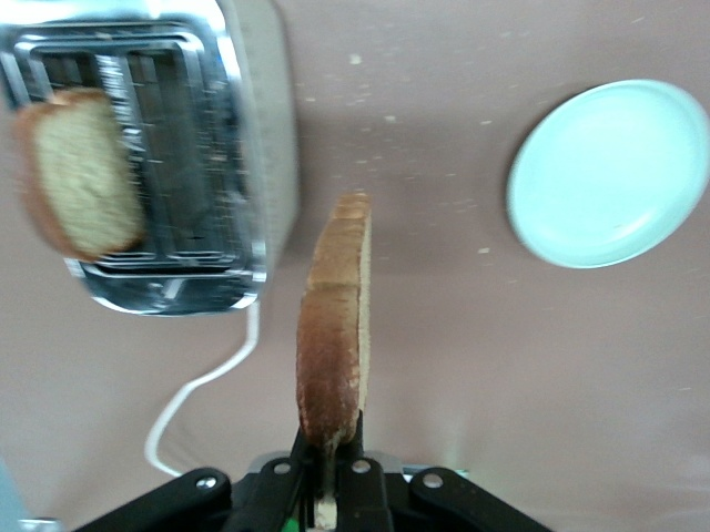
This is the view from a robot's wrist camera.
Quick question, how long is the slice at [82, 204] (metres)? Roughly is fine.
0.10

How far are the slice at [82, 204] and the mint-green plate at [610, 172] from each other (metres)? Roughly is fine.
0.49

Between the slice at [82, 204] and the mint-green plate at [610, 172], which is further from where the shot was taken?
mint-green plate

